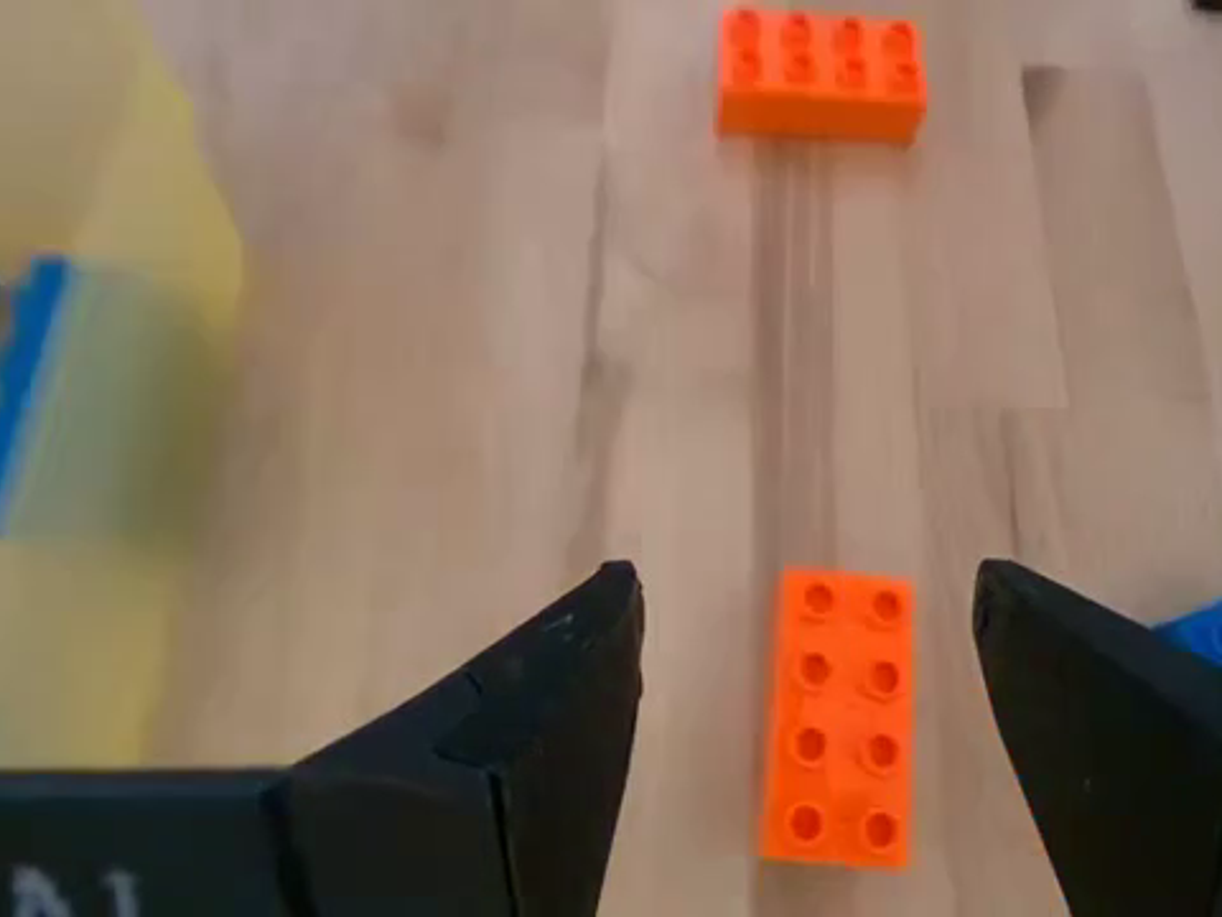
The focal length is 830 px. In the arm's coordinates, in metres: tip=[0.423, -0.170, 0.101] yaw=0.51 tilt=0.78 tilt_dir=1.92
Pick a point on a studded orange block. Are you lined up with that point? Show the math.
Studded orange block: at (838, 714)
Spot straight below the gripper: (712, 705)
Error right in the image ≈ 0.025 m
Error up in the image ≈ -0.005 m
Image right, in the arm's axes = (cos(yaw), sin(yaw)) = (cos(0.51), sin(0.51)) = (0.873, 0.488)
Image up, in the arm's axes = (-sin(yaw), cos(yaw)) = (-0.488, 0.873)
Move = error right * image right + error up * image up = 0.025 * (0.873, 0.488) + (-0.005) * (-0.488, 0.873) = (0.024, 0.008) m
New position = tip + move = (0.423, -0.170) + (0.024, 0.008) = (0.447, -0.162) m
Distance to move = sqrt(0.024^2 + 0.008^2) = 0.025 m
Lined up (within 0.02 m)? 0.025 >= 0.02, so no
